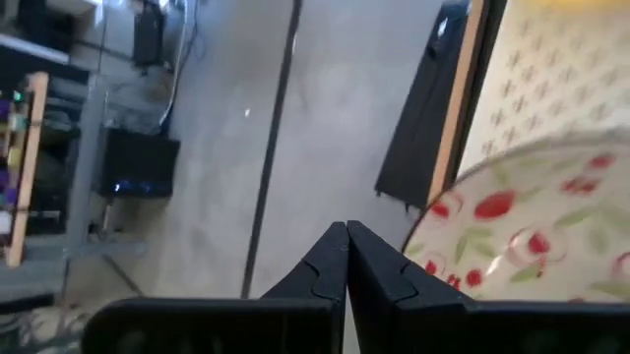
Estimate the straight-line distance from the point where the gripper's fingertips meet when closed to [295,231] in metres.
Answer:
1.52

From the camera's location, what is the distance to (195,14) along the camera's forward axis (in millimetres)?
2586

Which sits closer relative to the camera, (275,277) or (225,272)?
(275,277)

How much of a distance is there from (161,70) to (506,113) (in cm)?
319.7

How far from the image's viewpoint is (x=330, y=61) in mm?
1582

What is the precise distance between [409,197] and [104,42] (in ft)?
10.41

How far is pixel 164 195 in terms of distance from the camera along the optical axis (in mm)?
2582

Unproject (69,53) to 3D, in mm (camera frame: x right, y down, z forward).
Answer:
(-2130, -1088, 2701)

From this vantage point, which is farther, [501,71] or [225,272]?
[225,272]

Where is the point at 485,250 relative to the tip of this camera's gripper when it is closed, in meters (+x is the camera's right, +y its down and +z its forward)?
(0.057, 0.009, 0.018)

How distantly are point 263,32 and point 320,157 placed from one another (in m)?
0.97

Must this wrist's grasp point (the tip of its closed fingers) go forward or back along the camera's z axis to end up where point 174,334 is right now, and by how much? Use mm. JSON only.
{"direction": "back", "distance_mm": 73}

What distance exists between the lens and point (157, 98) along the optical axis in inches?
109.49

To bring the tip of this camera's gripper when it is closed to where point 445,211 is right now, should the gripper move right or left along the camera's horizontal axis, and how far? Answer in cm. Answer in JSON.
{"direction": "right", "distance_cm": 4.4}

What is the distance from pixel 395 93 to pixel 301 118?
0.53 m

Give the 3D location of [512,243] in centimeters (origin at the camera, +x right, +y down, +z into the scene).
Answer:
(7.7, 2.5, 12.5)

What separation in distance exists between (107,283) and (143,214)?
0.91m

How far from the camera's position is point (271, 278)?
5.506 feet

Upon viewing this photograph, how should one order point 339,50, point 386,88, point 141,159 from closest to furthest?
point 386,88 < point 339,50 < point 141,159

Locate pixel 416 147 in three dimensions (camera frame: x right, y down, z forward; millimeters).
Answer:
(227, -77, 730)

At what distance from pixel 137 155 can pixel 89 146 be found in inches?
19.46

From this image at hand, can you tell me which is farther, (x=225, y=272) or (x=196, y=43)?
(x=196, y=43)

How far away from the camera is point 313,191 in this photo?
1556mm

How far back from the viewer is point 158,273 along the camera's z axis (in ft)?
8.21

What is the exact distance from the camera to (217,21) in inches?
92.02

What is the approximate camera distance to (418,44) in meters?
1.28

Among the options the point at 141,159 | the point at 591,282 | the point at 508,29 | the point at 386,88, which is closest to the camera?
the point at 591,282
